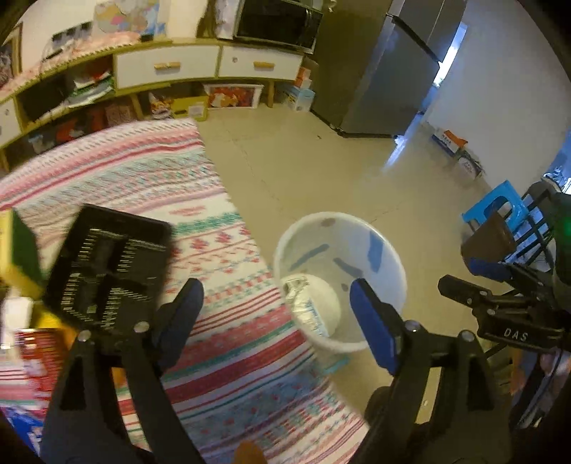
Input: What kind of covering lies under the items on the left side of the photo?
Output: They rest on a cloth with stripes and floral patterns.
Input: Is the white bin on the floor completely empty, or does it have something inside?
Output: It has something pale inside it.
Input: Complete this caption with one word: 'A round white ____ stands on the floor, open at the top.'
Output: Bin
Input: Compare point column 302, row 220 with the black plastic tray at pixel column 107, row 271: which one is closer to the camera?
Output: I'd say the black plastic tray at pixel column 107, row 271.
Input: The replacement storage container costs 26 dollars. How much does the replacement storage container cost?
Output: 26 dollars
